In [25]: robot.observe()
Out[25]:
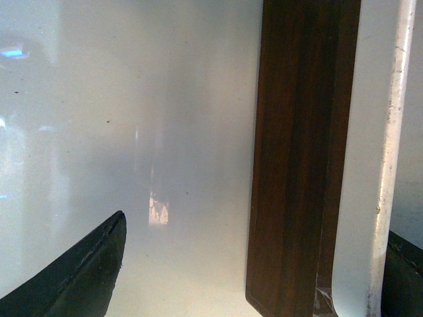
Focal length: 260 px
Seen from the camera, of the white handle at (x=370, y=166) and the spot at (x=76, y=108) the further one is the spot at (x=76, y=108).
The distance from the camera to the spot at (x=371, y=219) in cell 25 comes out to seven centimetres.
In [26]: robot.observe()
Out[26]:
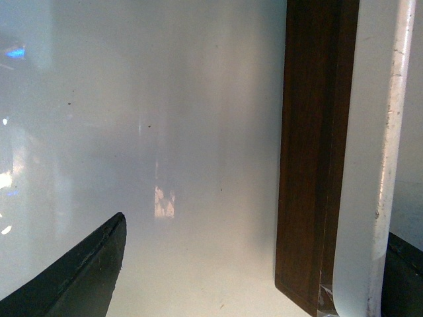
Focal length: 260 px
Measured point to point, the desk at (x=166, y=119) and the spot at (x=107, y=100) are four centimetres apart.
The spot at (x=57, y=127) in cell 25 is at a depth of seventeen centimetres.
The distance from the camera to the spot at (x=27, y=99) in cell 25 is sixteen centimetres.
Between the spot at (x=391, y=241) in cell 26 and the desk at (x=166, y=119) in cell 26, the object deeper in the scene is the desk at (x=166, y=119) in cell 26.
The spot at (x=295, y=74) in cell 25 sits nineteen centimetres from the camera.
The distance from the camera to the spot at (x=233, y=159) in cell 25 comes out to twenty-three centimetres.
